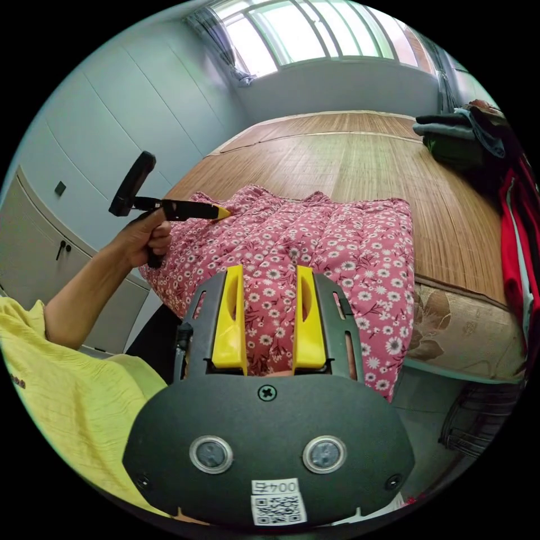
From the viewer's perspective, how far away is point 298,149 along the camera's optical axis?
21.42 inches

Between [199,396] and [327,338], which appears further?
[327,338]

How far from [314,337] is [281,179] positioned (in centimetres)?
52.2

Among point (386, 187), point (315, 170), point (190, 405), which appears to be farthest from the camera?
point (315, 170)

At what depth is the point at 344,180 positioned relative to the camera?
0.37 meters

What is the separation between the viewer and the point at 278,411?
0.04m

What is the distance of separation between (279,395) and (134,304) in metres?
1.82

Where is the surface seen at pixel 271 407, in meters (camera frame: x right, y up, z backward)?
(0.000, -0.043, -0.040)

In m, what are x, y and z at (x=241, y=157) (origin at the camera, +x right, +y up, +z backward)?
(-0.164, 0.638, -0.705)

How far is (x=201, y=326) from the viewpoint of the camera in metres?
0.07

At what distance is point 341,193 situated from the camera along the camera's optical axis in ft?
1.14

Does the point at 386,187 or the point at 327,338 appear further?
the point at 386,187

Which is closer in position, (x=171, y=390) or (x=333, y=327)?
(x=171, y=390)

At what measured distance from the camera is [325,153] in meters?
0.47

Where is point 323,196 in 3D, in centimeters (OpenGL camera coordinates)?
(12.3, 18.6, -33.2)

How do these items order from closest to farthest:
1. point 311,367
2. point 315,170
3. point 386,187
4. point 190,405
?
1. point 190,405
2. point 311,367
3. point 386,187
4. point 315,170

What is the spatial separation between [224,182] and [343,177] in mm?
481

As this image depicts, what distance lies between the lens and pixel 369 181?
33.4cm

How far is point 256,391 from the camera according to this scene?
0.04 m

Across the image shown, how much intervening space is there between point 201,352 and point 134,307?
5.920 ft

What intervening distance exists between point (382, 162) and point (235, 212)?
50.3 cm

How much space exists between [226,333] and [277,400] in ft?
0.13

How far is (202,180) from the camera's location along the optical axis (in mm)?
715
